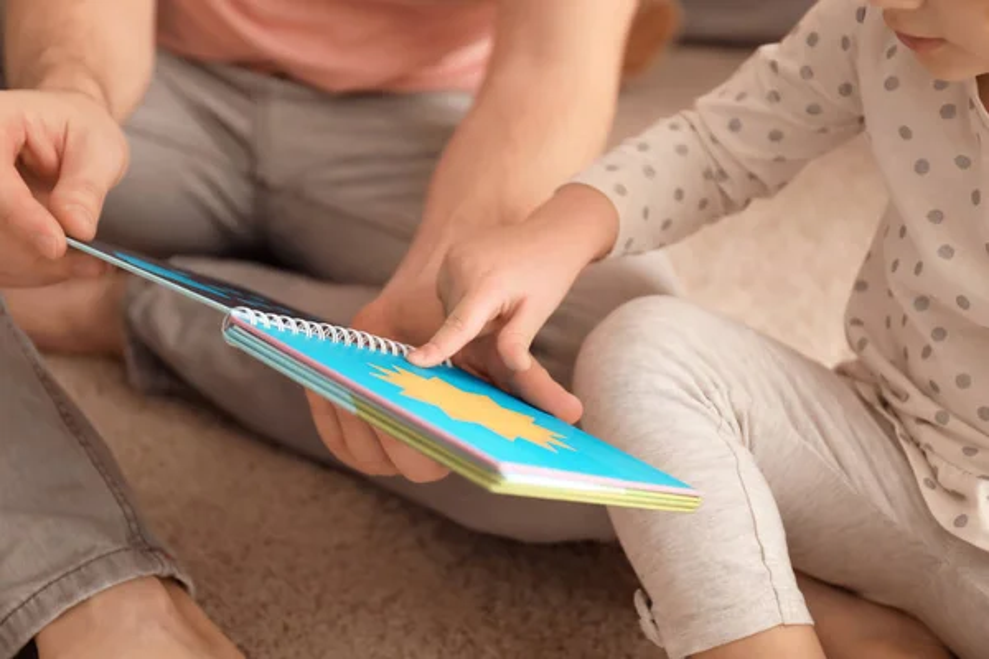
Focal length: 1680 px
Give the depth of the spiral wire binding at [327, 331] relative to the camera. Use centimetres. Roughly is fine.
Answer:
I'd estimate 92 centimetres.
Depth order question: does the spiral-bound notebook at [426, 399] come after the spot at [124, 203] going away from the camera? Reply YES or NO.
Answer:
NO
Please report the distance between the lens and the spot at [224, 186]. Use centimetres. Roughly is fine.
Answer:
The spot at [224, 186] sits about 137 centimetres away.
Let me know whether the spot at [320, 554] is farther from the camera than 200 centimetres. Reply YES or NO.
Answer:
NO
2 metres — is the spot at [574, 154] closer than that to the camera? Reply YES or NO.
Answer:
YES
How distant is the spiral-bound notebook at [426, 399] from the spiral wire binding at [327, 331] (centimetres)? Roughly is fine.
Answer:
Close to 9 centimetres.
